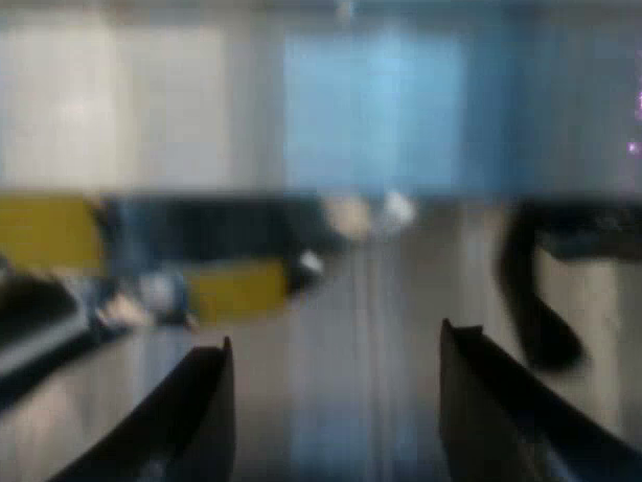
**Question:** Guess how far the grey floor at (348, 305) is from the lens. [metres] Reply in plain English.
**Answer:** I'd say 0.215 m.

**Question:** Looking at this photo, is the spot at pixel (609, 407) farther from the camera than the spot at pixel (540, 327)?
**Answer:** Yes.

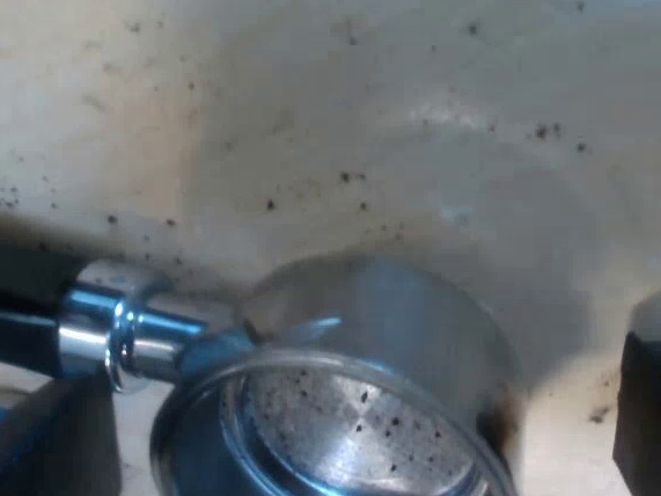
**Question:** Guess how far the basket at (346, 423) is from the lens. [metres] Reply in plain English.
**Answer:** I'd say 0.130 m.

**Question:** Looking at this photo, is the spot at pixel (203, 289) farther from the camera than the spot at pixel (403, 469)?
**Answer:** Yes.

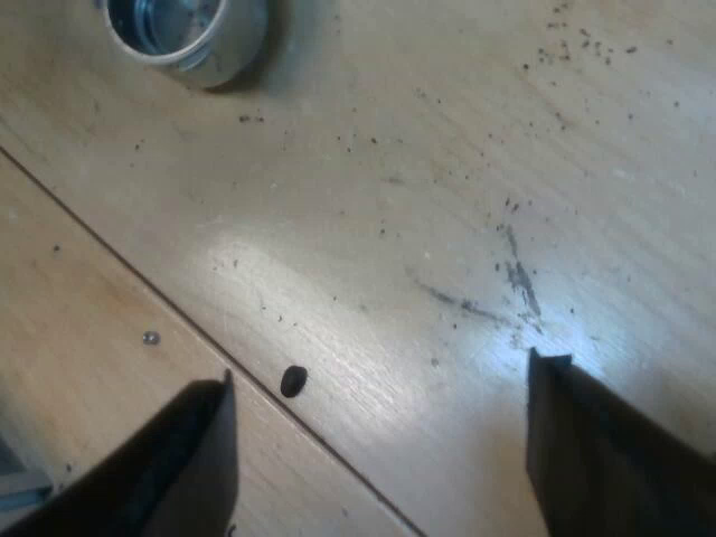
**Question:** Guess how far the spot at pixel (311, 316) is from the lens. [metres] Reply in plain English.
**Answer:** I'd say 0.258 m.

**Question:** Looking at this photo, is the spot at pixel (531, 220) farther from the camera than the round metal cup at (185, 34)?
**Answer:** No.

